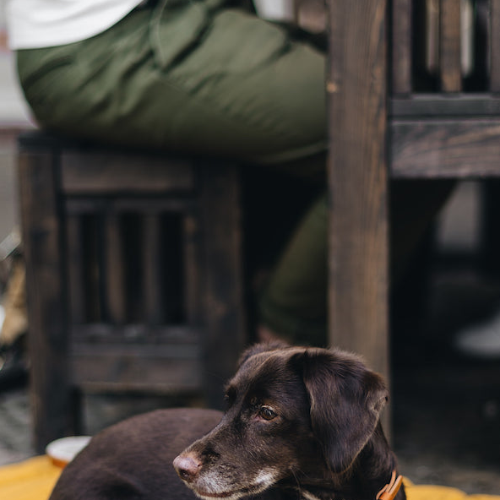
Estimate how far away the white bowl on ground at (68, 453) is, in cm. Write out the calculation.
Endpoints: (58, 466), (89, 436)
Physical size: about 10.6 cm
Size in the image = sqrt((89 - 58)^2 + (466 - 436)^2) = 43 px
Focal length: about 1120 px
Depth = focal length * physical size / size in the image = 1120 * 10.6 / 43 = 276.1 cm
